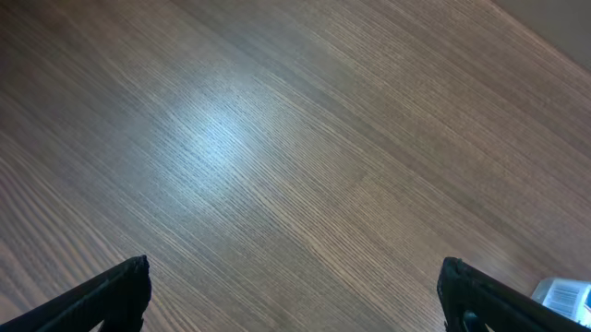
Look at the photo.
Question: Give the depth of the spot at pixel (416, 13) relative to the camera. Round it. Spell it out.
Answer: thirty-seven centimetres

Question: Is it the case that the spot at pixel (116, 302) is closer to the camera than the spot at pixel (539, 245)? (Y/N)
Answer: Y

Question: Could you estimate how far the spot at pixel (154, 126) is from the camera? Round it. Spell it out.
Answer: thirty-two centimetres

